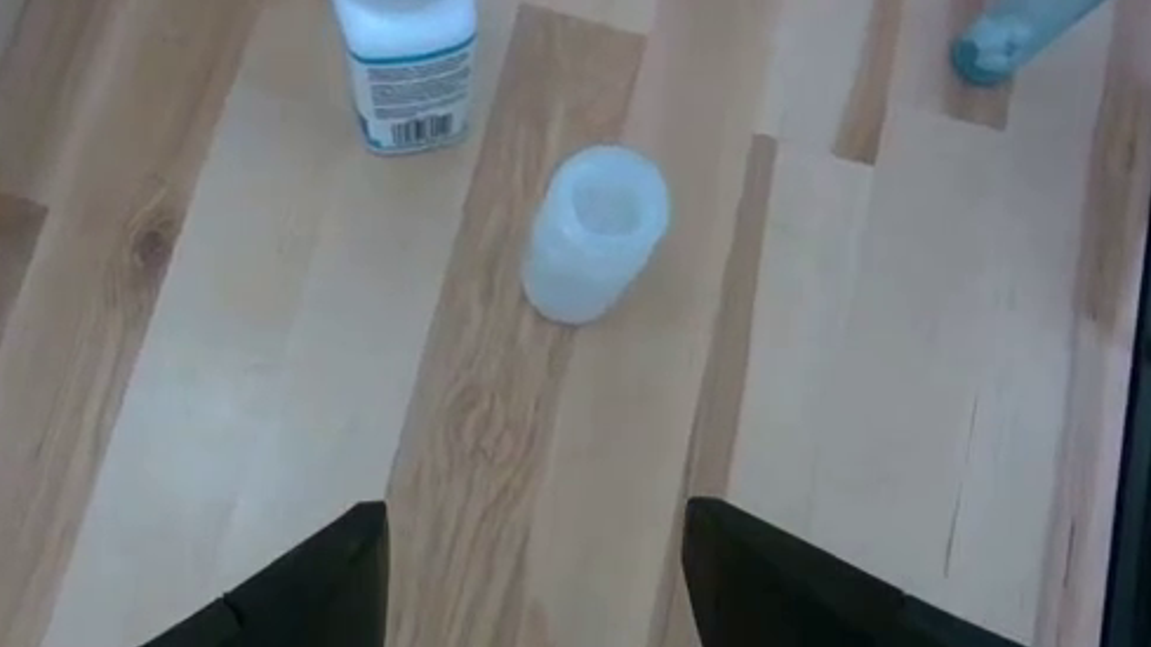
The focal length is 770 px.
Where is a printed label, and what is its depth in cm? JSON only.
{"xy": [408, 69], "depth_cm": 21.0}
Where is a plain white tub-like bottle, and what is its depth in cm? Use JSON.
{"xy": [596, 231], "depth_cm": 19.4}
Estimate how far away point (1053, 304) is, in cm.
26.0
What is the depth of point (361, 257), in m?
0.25
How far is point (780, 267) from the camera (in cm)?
25.8
